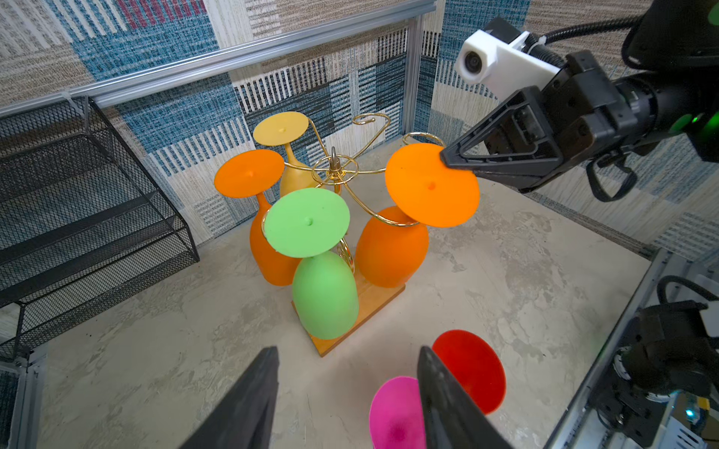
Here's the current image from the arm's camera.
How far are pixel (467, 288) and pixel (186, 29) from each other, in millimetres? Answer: 721 mm
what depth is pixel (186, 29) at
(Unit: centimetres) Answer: 46.3 cm
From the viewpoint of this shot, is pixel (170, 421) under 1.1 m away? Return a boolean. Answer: true
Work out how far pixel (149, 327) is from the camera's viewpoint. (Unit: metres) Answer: 0.539 m
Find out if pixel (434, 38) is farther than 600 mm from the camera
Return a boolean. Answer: true
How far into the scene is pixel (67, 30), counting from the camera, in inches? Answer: 15.0 in
